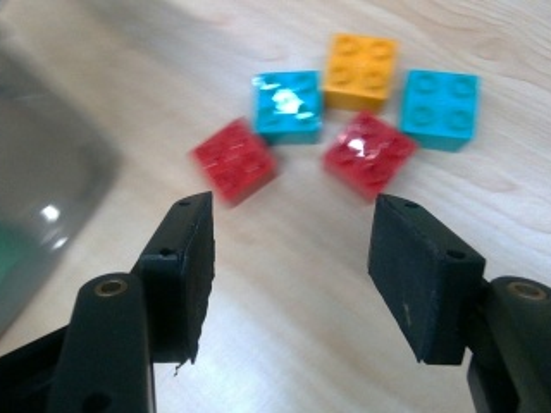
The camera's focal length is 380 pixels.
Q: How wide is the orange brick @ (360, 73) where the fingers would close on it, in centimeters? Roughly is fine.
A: 3cm.
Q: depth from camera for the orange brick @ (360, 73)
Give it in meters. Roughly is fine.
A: 0.18m.
